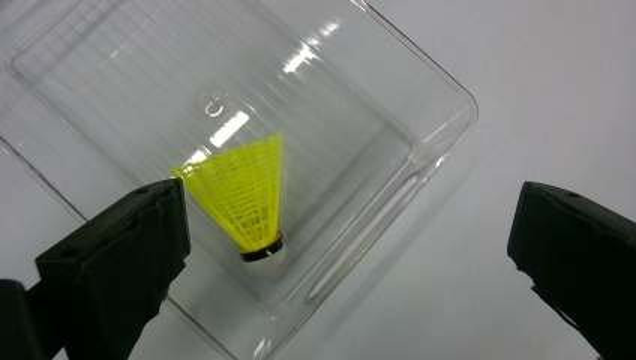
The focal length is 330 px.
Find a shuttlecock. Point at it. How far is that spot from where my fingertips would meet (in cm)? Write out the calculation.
Where the fingertips would meet: pixel (347, 198), depth: about 11.2 cm
Shuttlecock: pixel (233, 180), depth: about 18.4 cm
Ahead = object depth - fingertip depth = 18.4 - 11.2 = 7.2 cm
Right of the fingertips: about -5.8 cm
Down from the fingertips: about -0.6 cm
Distance = sqrt(ahead^2 + right^2 + down^2) = sqrt(7.2^2 + (-5.8)^2 + (-0.6)^2) = 9.3 cm
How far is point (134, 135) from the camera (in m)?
0.216
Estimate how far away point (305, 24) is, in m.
0.227
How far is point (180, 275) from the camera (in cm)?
20.8
